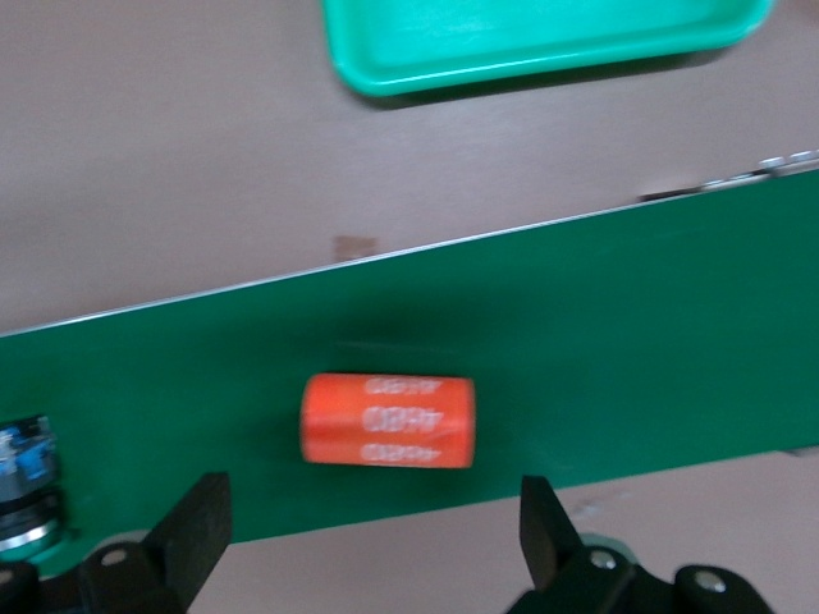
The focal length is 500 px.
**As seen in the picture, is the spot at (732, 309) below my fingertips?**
no

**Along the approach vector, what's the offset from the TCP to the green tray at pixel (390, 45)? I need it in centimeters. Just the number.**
16.7

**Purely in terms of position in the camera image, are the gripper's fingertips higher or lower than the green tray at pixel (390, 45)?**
lower

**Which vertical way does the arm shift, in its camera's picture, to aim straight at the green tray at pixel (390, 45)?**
up

